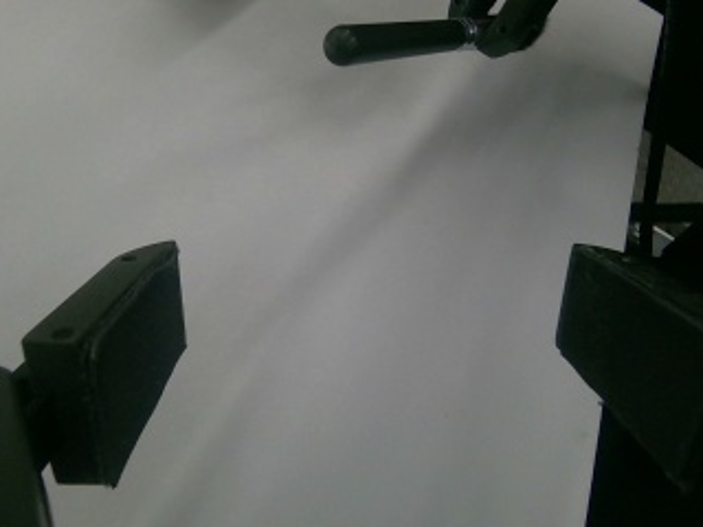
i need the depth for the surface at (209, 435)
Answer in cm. 16.2 cm.
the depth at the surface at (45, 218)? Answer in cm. 17.7 cm.
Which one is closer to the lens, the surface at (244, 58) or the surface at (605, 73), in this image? The surface at (244, 58).
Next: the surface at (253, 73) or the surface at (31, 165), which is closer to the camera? The surface at (31, 165).
